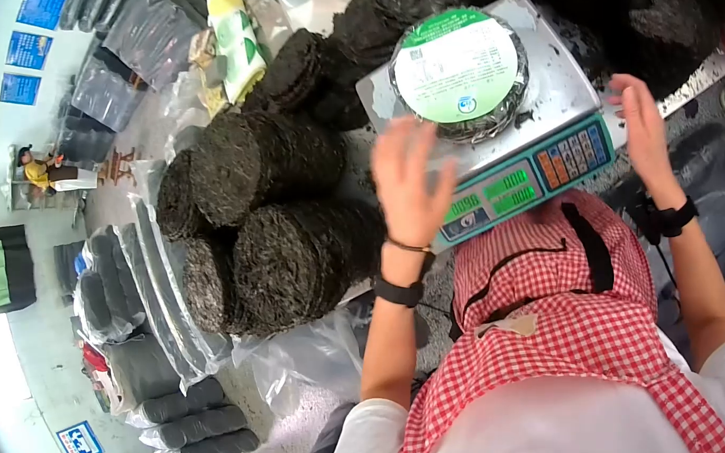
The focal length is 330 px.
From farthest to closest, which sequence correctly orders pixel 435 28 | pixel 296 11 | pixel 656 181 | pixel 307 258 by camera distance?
pixel 296 11 → pixel 307 258 → pixel 435 28 → pixel 656 181

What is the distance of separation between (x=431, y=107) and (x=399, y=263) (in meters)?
0.193

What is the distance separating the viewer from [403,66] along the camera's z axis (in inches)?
15.02

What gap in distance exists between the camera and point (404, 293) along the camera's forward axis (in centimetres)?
38.3

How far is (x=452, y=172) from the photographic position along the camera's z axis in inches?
13.75

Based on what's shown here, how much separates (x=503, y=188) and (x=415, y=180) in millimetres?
211

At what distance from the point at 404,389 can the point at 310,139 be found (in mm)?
522

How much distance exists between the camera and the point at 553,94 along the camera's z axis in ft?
1.209

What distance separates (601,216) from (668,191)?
0.253 meters

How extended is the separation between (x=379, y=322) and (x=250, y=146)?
35.1cm

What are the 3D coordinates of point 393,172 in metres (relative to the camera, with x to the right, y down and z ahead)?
(0.032, -0.057, 0.338)

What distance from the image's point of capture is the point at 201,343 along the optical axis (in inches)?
38.55

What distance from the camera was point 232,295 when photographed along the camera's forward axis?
59.4cm

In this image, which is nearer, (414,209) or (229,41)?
(414,209)

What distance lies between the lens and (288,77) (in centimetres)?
68.1

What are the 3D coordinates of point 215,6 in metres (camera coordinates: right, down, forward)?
(-0.600, -0.786, 0.922)

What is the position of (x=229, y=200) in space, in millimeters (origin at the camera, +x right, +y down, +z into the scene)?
(-240, -41, 546)

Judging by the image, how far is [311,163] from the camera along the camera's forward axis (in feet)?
2.222

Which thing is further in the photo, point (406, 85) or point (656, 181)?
point (406, 85)

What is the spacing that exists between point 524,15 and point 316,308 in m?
0.563

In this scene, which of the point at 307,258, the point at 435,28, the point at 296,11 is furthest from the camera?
the point at 296,11

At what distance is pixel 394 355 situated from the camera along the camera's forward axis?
0.386m

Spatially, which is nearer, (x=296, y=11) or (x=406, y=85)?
(x=406, y=85)
